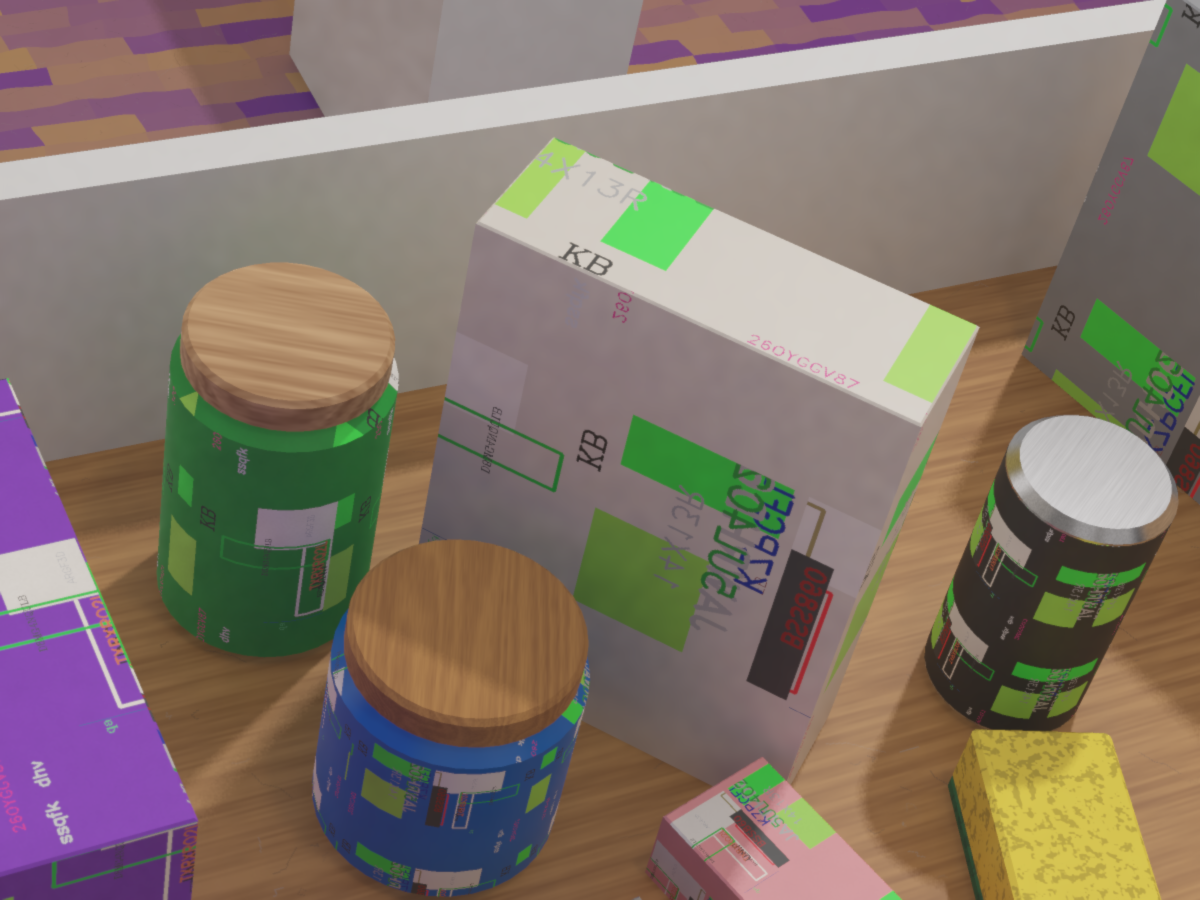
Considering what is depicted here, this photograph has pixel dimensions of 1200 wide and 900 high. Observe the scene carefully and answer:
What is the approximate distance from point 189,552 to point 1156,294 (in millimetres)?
436

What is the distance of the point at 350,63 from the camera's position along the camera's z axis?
2.200m

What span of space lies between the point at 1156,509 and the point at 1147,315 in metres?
0.190

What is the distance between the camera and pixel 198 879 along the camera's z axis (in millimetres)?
834

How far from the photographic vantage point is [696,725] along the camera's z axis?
884 mm

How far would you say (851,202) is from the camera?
1060 mm

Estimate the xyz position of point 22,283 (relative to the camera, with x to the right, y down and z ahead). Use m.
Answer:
(-0.215, -0.062, 0.885)

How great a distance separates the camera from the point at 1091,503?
86.8 centimetres

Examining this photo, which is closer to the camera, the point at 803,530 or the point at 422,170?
the point at 803,530

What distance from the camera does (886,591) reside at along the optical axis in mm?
989

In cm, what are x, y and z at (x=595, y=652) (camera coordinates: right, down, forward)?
(-0.2, 7.5, 88.4)

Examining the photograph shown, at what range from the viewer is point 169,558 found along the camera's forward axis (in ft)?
2.918

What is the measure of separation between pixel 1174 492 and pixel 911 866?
17.1 centimetres

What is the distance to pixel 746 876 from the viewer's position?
32.71 inches

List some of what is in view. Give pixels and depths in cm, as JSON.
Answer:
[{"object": "can", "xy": [1049, 572], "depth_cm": 87.6}]

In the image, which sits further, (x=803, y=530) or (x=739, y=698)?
(x=739, y=698)

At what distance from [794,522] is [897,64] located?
28.9 cm

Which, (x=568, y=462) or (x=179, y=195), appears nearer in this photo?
(x=568, y=462)
